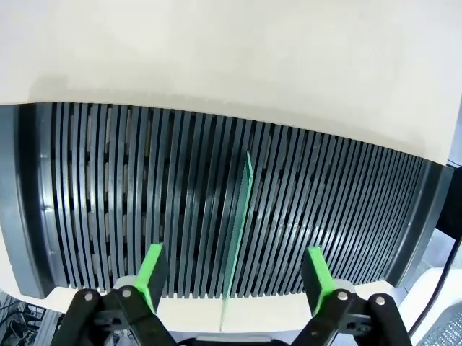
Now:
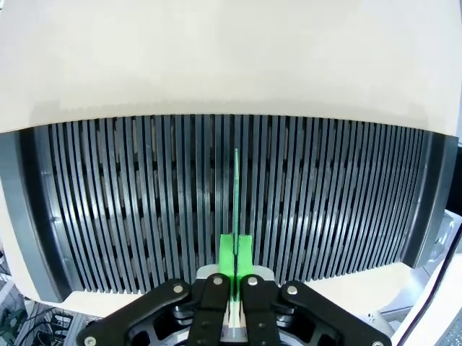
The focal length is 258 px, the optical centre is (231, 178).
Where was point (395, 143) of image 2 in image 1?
[393, 166]
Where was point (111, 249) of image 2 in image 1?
[105, 245]
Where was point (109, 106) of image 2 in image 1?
[121, 92]
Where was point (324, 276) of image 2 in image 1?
hidden
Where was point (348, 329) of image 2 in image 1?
on the gripper
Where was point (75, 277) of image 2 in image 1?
[60, 272]
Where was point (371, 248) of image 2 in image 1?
[360, 265]
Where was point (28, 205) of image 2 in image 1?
[19, 190]
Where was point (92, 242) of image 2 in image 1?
[85, 236]
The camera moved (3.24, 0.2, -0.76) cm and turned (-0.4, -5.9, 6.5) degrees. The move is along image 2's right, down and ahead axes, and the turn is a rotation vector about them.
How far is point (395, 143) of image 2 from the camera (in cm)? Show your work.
Same point in image 1: (393, 166)
Lens distortion: too large to triangulate
Estimated depth ≈ 23.7 cm
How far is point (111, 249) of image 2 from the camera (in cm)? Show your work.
Same point in image 1: (105, 245)
Lens distortion: too large to triangulate
Estimated depth ≈ 22.6 cm
